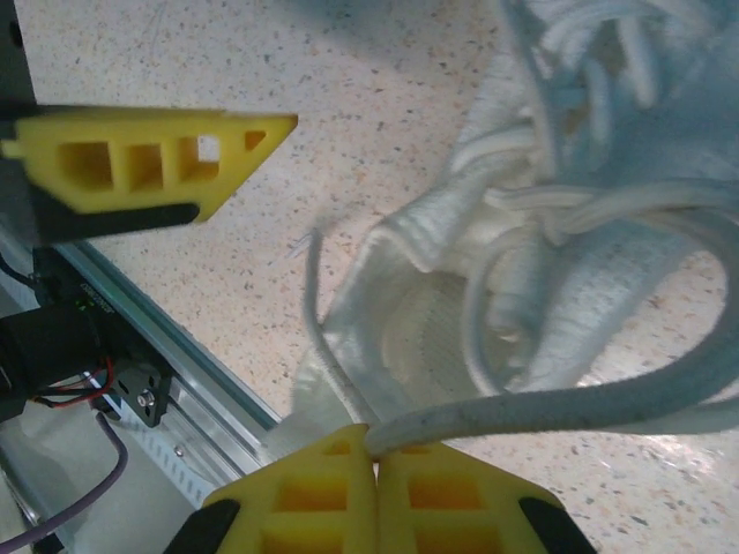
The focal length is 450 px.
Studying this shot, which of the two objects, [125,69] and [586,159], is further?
[125,69]

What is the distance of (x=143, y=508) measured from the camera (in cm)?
45.2

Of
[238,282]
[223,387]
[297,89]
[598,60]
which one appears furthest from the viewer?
[223,387]

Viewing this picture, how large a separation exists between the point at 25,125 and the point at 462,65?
0.456ft

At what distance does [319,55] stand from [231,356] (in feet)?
0.627

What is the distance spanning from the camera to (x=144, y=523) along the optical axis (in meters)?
0.459

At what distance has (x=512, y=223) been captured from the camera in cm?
11.3

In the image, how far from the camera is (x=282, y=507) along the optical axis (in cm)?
6.7

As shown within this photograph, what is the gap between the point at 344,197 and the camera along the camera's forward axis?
213mm

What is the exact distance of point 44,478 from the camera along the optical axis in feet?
2.055

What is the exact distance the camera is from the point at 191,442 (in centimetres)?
35.8

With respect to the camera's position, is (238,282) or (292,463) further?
(238,282)

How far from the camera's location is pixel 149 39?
0.263m

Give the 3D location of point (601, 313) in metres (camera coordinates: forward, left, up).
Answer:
(0.130, -0.066, -0.009)

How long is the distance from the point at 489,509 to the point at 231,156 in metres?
0.094

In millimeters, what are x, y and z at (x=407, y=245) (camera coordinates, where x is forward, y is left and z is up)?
(121, -10, 10)

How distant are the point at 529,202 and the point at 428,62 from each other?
97mm
